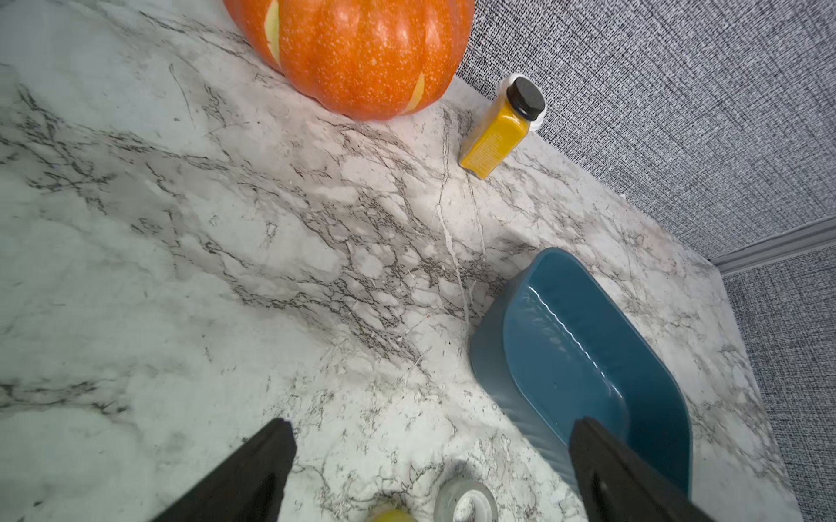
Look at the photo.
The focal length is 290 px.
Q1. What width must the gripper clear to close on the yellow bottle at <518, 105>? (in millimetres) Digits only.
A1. 47

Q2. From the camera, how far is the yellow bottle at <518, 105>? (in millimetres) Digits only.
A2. 293

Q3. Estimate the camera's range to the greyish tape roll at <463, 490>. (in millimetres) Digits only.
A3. 217

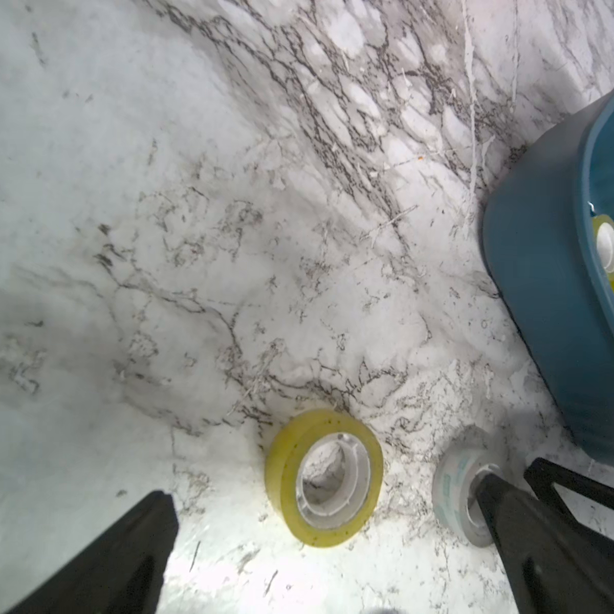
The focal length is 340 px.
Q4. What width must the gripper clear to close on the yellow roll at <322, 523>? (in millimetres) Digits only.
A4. 48

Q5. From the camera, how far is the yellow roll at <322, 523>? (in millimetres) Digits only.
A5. 137

